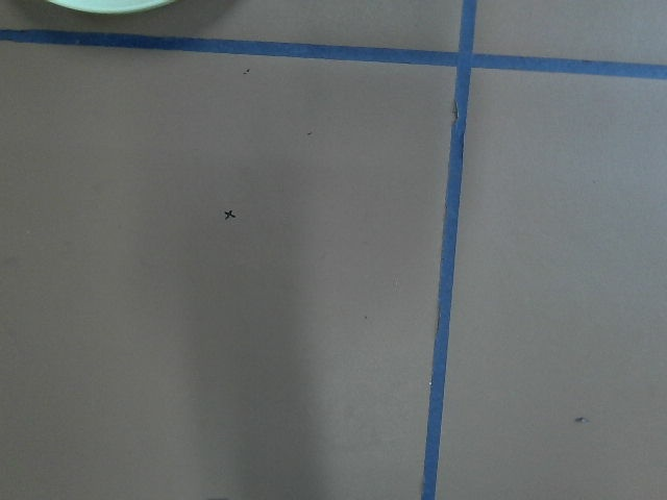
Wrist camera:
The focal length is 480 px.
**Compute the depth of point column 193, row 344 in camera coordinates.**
The depth is 0.37 m.

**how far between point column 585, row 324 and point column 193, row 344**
They're about 0.30 m apart.

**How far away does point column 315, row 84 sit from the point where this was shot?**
0.36 m or so.

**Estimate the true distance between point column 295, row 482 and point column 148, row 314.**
0.17 m

